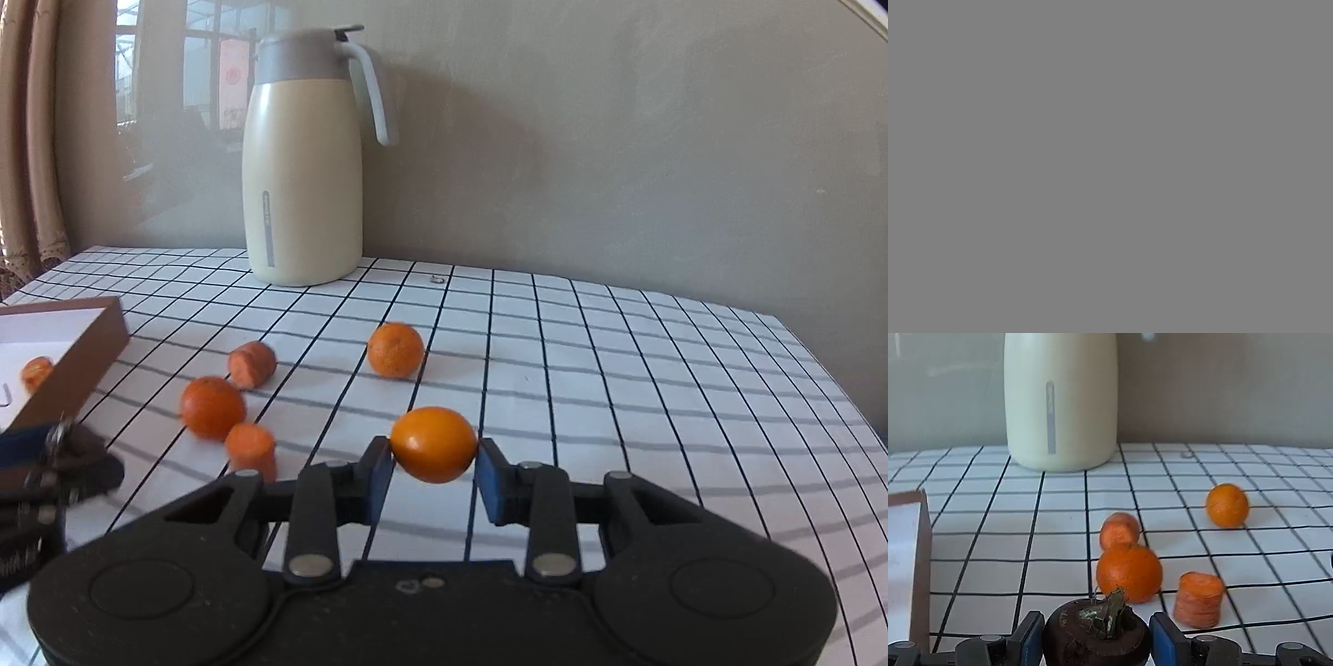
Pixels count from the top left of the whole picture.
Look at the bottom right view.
Input: The dried stem at 1110,617: how wide?
Output: 0.015 meters.
Input: depth from camera for the dried stem at 1110,617
Output: 0.131 meters.
